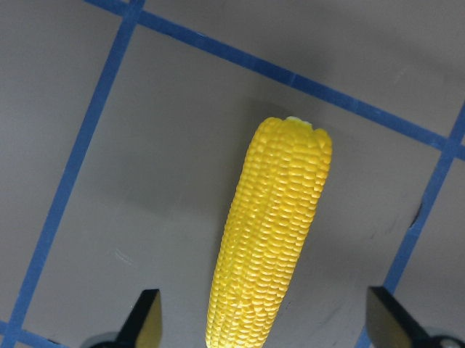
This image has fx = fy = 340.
Input: How far should the end effector advance along its axis to be level with the corn? I need it in mm. Reply in plain English.
Output: About 36 millimetres, forward only.
Input: Does the end effector have to travel left to line up with the corn?
Output: Nope.
